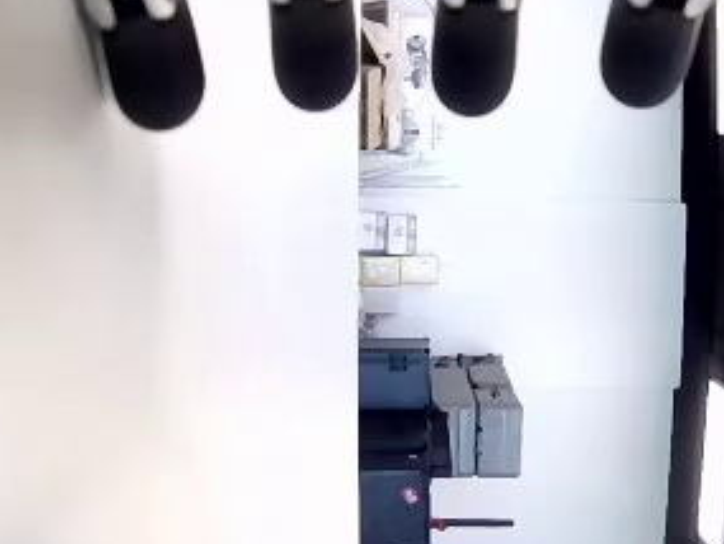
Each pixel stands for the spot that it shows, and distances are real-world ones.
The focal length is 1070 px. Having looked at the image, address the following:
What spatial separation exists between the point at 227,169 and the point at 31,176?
0.396 feet

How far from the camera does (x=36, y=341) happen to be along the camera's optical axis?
112 millimetres

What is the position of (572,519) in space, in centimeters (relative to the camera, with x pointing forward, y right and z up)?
(433.6, 88.5, -103.8)

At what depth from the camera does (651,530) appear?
428.4 cm

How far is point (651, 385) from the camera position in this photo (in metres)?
4.187

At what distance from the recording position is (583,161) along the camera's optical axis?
4089mm

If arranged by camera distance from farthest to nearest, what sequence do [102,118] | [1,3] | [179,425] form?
[179,425] → [102,118] → [1,3]

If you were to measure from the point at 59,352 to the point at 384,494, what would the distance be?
4.036m

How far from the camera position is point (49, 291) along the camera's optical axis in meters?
0.116

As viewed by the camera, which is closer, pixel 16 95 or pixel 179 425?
pixel 16 95

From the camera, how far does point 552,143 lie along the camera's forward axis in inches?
161.72

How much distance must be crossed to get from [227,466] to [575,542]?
14.300ft

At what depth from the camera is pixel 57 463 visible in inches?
4.62

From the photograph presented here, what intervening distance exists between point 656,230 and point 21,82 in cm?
414.0

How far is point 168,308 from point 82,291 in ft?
0.158

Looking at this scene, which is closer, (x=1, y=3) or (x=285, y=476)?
(x=1, y=3)

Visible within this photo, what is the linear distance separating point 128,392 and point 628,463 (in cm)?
432.2

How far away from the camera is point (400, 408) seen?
4.174 meters

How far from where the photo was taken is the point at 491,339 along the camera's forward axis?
14.113 ft

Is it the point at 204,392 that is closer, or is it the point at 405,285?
the point at 204,392

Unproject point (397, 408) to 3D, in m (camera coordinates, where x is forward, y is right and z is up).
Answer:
(4.176, 0.139, -0.535)

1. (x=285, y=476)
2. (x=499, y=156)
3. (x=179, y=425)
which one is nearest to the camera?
(x=179, y=425)

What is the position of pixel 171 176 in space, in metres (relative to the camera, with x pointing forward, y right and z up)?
(0.179, -0.033, 0.017)
